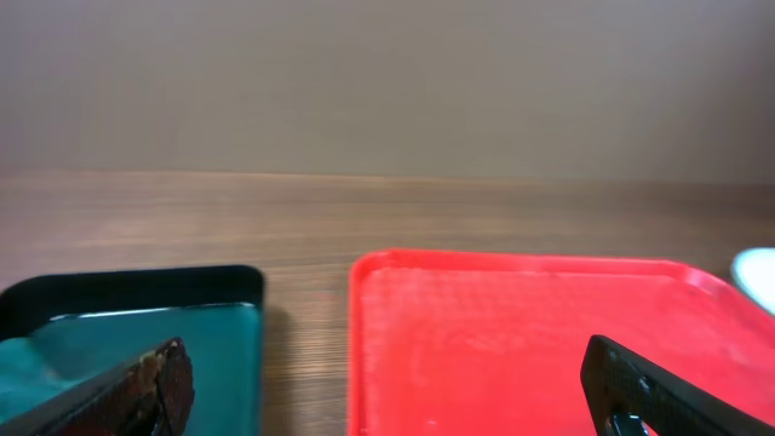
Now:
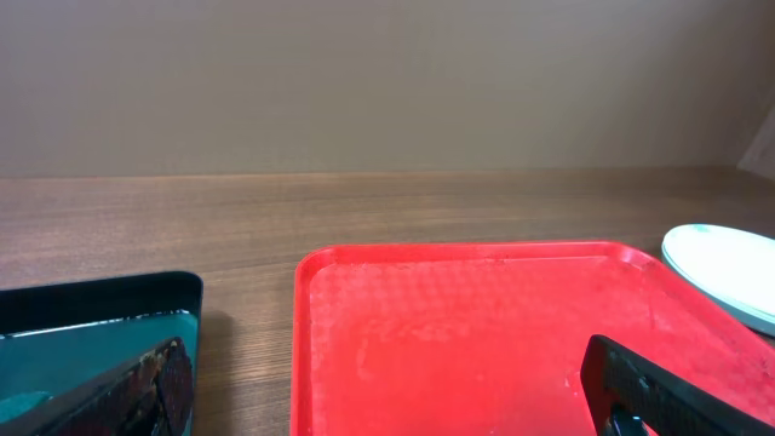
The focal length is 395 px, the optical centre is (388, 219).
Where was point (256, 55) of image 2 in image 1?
[320, 60]
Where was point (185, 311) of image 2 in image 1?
[248, 304]
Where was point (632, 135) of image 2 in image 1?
[702, 149]
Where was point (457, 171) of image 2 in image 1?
[510, 180]
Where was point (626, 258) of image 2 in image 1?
[693, 281]
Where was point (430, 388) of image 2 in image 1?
[484, 399]
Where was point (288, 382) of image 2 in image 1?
[344, 381]
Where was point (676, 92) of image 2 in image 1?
[757, 105]
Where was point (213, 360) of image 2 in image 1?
[274, 352]
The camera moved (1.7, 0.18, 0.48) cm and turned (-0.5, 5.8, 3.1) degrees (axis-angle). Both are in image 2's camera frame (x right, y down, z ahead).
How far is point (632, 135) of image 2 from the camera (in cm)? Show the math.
Match in image 1: (702, 149)
Lens distortion: small
Without the rotation = (702, 149) rotated by (0.5, -5.8, -3.1) degrees = (638, 136)
Shift in x = 638 − 632 = 6 px, too small to triangulate
Estimated depth ≈ 74.0 cm
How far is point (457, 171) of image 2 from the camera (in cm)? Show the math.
Match in image 1: (510, 180)
Lens distortion: small
Without the rotation = (510, 180) rotated by (0.5, -5.8, -3.1) degrees = (465, 172)
Shift in x = 465 − 457 = 8 px, too small to triangulate
Estimated depth ≈ 67.4 cm
